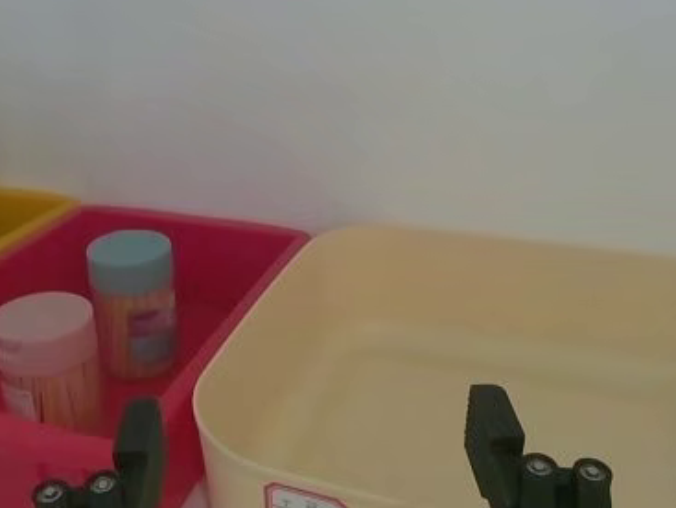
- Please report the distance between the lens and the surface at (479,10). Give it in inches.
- 16.3 in.
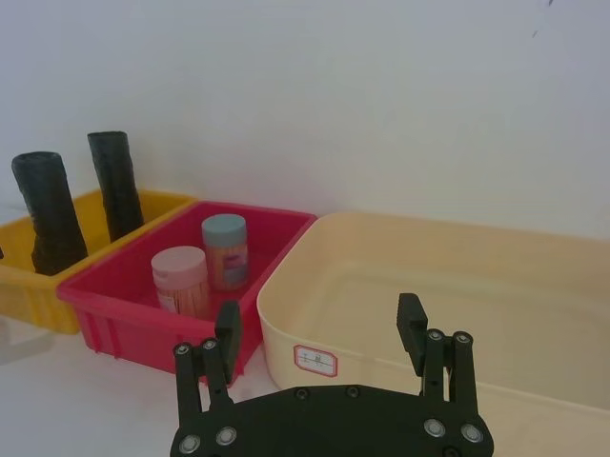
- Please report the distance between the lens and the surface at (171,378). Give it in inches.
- 12.8 in.
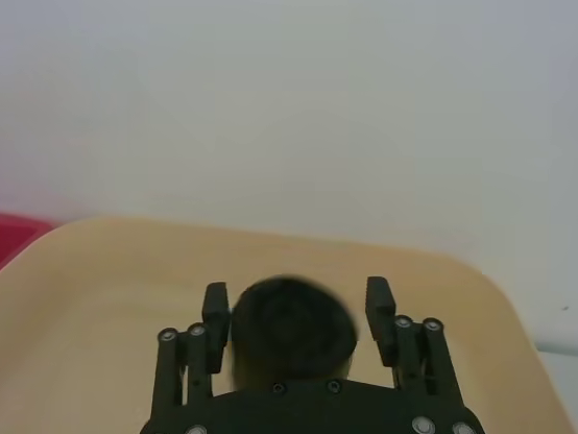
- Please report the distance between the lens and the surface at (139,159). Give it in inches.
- 12.7 in.
